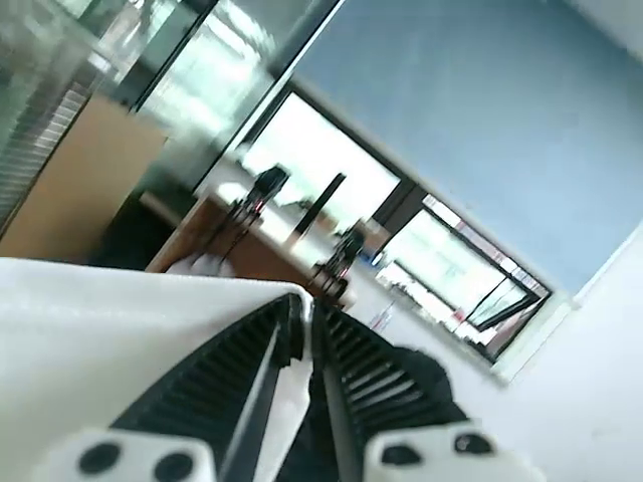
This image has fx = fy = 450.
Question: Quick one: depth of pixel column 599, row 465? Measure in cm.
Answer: 273.2

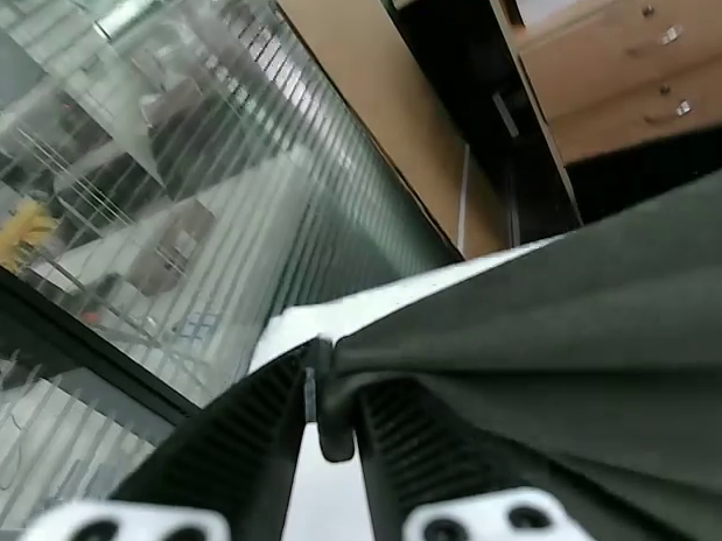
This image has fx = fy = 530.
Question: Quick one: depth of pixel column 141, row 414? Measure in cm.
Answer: 70.7

